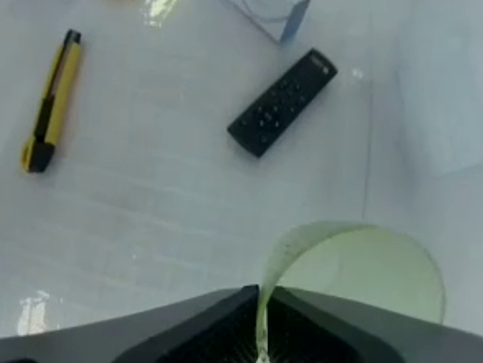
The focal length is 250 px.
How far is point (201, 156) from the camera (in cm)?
24.4
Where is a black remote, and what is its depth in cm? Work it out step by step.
Location: (285, 102)
Opposite edges: (269, 87), (298, 116)
Apparent span = √((298 - 269)² + (116 - 87)²) = 41 px
Physical span ≈ 4.6 cm
Depth = focal length × physical span / apparent span = 250 × 4.6 / 41 = 28.0 cm
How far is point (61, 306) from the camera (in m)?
0.183
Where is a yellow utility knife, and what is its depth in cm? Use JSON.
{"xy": [55, 102], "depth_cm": 22.0}
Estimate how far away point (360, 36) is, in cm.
32.4
